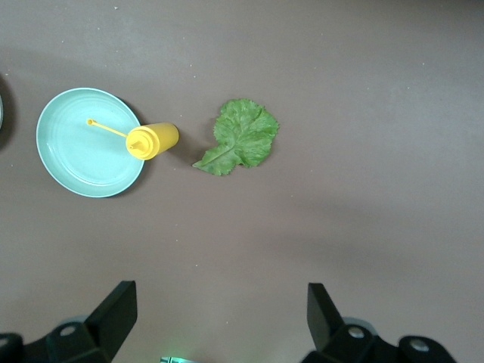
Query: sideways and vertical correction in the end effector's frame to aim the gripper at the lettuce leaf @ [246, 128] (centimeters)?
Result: Go 1.8 cm to the right and 11.4 cm up.
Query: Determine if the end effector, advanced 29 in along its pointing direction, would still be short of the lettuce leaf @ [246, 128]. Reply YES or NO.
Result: NO
